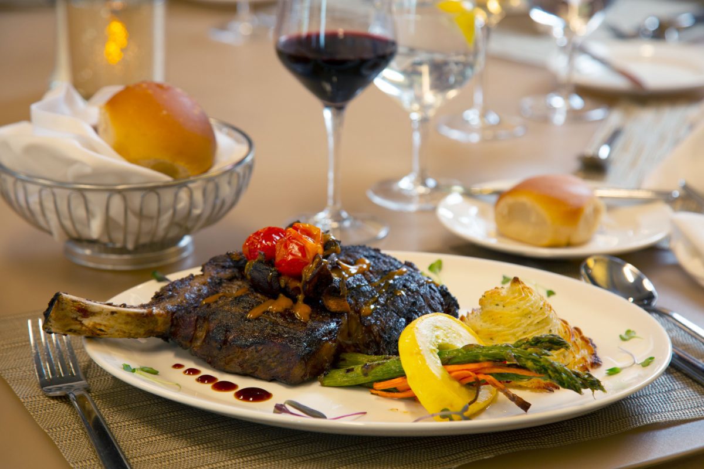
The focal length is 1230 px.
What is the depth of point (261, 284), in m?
0.71
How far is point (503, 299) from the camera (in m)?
0.72
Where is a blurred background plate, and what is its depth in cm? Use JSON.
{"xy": [603, 242], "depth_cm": 91.3}
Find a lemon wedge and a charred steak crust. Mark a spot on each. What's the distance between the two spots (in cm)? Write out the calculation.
Lemon wedge: pixel (432, 367), depth ≈ 64.4 cm
Charred steak crust: pixel (270, 333), depth ≈ 67.9 cm
Difference in the image plane ≈ 8.9 cm
Depth difference = 67.9 − 64.4 = 3.5 cm
Distance = √(difference in the image plane² + depth difference²) = √(8.9² + 3.5²) = 9.6 cm
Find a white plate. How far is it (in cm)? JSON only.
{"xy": [401, 412], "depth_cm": 65.3}
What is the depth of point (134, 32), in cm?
125.3
